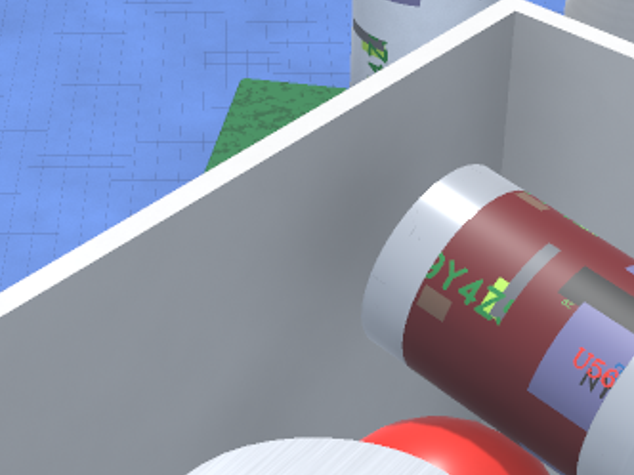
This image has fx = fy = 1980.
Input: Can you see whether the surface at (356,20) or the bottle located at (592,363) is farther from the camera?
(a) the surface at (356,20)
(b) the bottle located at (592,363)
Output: (a) the surface at (356,20)
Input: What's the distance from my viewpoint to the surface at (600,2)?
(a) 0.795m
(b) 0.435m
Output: (a) 0.795m
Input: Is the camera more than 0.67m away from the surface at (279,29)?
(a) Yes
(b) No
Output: (a) Yes
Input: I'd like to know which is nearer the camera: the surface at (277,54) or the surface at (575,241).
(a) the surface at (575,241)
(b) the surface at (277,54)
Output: (a) the surface at (575,241)
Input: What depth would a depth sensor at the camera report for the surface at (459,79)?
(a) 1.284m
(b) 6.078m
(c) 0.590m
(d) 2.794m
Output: (c) 0.590m
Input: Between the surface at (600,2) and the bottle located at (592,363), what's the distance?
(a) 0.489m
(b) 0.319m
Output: (b) 0.319m
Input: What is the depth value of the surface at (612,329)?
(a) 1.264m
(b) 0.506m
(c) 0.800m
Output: (b) 0.506m
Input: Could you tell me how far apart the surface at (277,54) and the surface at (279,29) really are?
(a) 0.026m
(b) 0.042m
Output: (a) 0.026m
